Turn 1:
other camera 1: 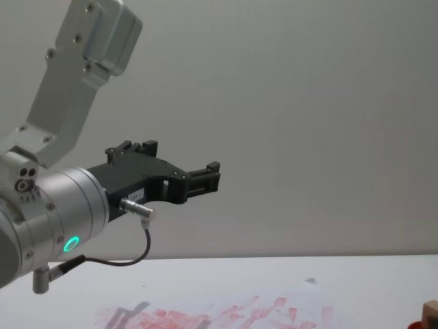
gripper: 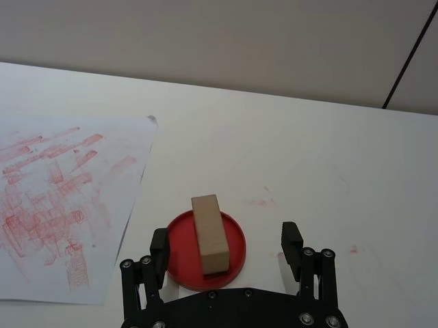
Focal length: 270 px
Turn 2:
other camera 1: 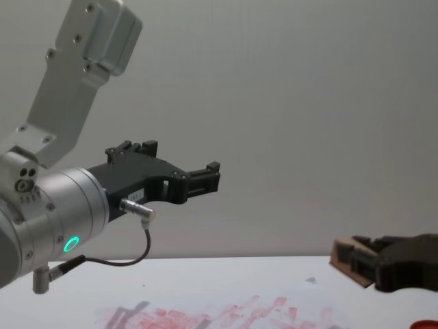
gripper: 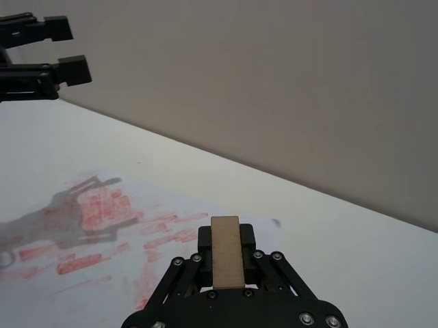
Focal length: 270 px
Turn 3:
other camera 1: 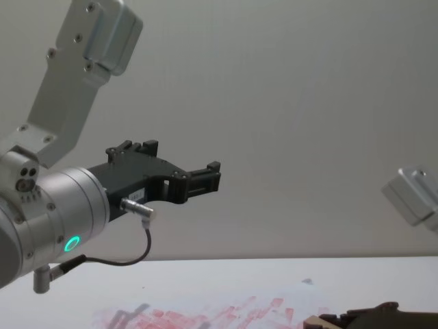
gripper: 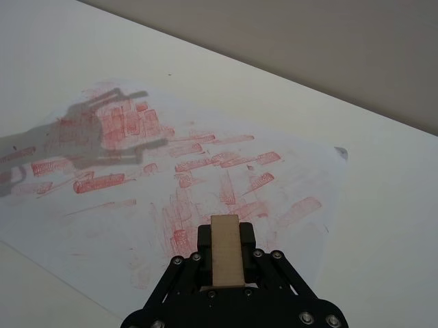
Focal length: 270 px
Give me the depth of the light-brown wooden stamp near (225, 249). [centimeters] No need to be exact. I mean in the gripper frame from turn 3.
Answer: 15
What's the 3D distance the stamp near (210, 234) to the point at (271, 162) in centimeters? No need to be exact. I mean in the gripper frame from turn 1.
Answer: 13
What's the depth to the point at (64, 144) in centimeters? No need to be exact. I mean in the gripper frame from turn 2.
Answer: 46
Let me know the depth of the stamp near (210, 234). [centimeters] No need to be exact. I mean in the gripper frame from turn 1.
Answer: 18
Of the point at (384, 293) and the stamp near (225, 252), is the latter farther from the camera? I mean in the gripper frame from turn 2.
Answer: no
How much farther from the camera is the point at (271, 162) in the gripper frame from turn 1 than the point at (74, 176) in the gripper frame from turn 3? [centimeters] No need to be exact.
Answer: 5
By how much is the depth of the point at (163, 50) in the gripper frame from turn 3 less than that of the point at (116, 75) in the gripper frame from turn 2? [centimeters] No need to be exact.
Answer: 13
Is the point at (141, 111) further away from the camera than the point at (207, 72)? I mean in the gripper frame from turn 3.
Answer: no
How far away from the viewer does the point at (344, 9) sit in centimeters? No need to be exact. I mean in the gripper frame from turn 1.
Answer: 28
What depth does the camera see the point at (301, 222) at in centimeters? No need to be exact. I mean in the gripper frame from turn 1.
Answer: 23
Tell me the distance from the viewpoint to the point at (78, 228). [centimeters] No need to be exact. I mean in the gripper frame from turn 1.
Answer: 22
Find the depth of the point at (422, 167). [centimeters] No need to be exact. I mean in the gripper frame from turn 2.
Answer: 31
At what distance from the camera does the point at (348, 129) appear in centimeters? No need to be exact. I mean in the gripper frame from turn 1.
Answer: 32
